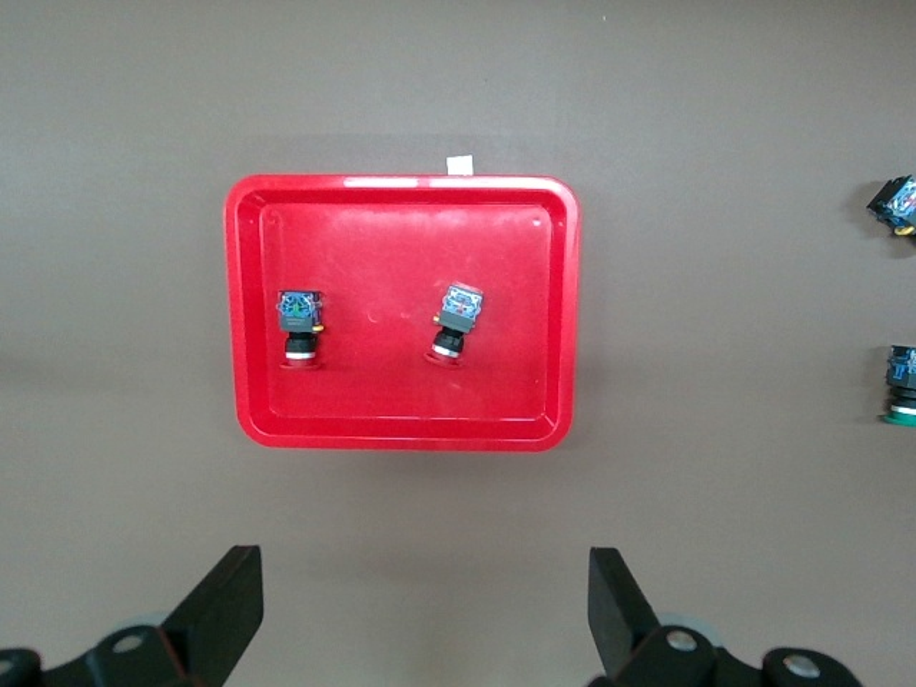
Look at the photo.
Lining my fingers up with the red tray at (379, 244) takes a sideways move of 7.1 centimeters left.
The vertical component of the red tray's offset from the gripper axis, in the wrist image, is 13.2 centimeters up.
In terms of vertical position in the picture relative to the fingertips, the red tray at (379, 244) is further up.
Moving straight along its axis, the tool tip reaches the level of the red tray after 39.0 centimeters.
